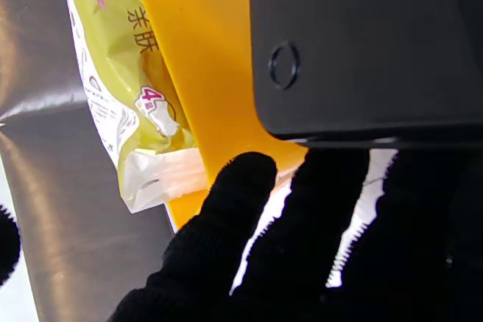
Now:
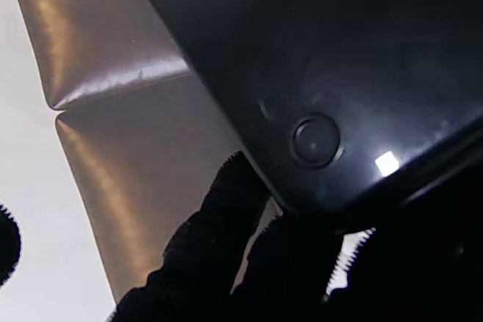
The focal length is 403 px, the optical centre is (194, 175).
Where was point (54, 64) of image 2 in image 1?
[0, 83]
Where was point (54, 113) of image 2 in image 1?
out of view
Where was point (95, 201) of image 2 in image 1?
[22, 200]
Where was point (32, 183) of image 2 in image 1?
out of view
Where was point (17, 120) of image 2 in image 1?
out of view
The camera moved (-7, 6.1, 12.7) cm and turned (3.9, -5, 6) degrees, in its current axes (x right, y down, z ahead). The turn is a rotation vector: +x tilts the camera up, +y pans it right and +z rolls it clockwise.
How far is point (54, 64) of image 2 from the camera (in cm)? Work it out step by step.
Match in image 1: (0, 83)
Lens distortion: small
With the camera's turn undone = (0, 83) rotated by (-3.9, 5, -6) degrees = (37, 132)
Disparity in y = 132 - 64 = 68 px
Pixels from centre = 132 - 175 = -43 px
Depth = (focal length * move down - pixels from centre * move ahead) / disparity = (403 * 6.1 - (-43) * 12.7) / 68 = (2458.3 - (-546.1)) / 68 = 3004.4 / 68 = 44.2 cm
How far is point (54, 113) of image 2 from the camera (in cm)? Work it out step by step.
Match in image 1: out of view, so can't triangulate
Depth ≈ 42.0 cm
